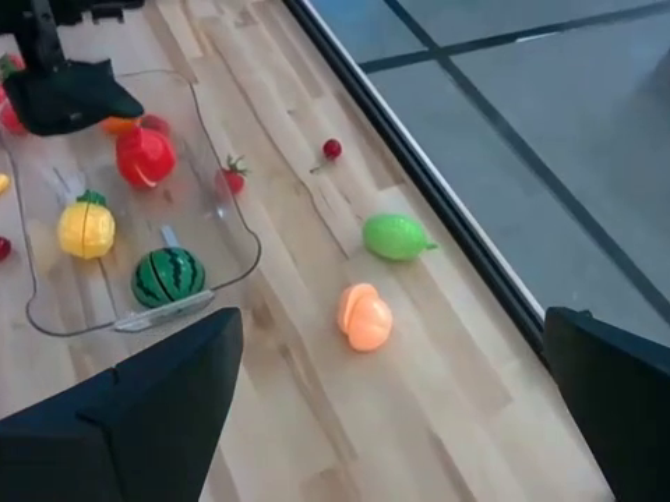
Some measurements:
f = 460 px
In the real world, how wide is the striped green ball near <169, 279>? Use inches. Leave out the unit.
Answer:
2.3
I'm trying to figure out if the striped green ball near <169, 279> or the tupperware near <233, 229> is closer to the camera. Which?
Answer:
striped green ball
